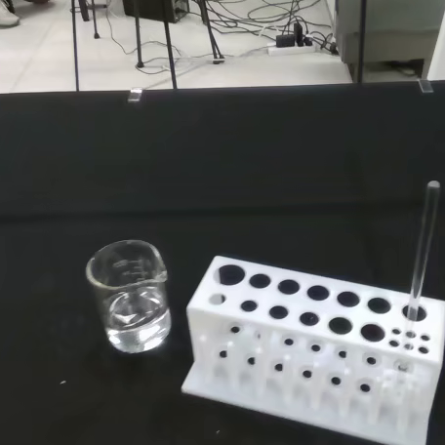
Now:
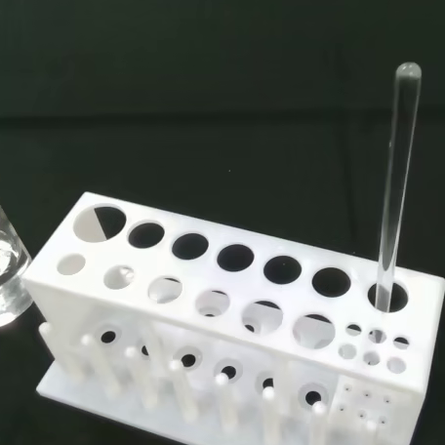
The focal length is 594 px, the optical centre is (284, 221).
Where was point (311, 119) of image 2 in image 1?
[342, 210]
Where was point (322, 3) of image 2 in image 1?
[339, 128]
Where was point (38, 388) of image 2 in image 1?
[182, 387]
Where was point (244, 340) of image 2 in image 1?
[332, 338]
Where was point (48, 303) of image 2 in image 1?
[202, 323]
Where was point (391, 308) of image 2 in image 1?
[417, 319]
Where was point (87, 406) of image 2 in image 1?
[218, 396]
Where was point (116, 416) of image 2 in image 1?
[238, 402]
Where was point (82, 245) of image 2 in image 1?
[221, 287]
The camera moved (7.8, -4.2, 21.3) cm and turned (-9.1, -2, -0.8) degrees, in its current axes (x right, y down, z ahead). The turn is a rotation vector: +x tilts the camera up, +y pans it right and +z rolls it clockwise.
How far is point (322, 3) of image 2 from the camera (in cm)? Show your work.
Match in image 1: (339, 128)
Lens distortion: small
With the camera's turn undone = (339, 128) rotated by (9.1, 2, 0.8) degrees = (365, 28)
Shift in x = 365 - 322 = 43 px
Pixels from centre = 365 - 284 = 81 px
Depth = (focal length * move right - pixels from centre * move ahead) / shift = (594 * 7.8 - 81 * 21.3) / 43 = (4633.2 - 1725.3) / 43 = 2907.9 / 43 = 67.6 cm
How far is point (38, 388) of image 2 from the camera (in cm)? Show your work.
Match in image 1: (182, 387)
Lens distortion: small
With the camera's turn undone = (182, 387) rotated by (9.1, 2, 0.8) degrees = (204, 287)
Shift in x = 204 - 38 = 166 px
Pixels from centre = 204 - 284 = -80 px
Depth = (focal length * move right - pixels from centre * move ahead) / shift = (594 * 7.8 - (-80) * 21.3) / 166 = (4633.2 - (-1704)) / 166 = 6337.2 / 166 = 38.2 cm
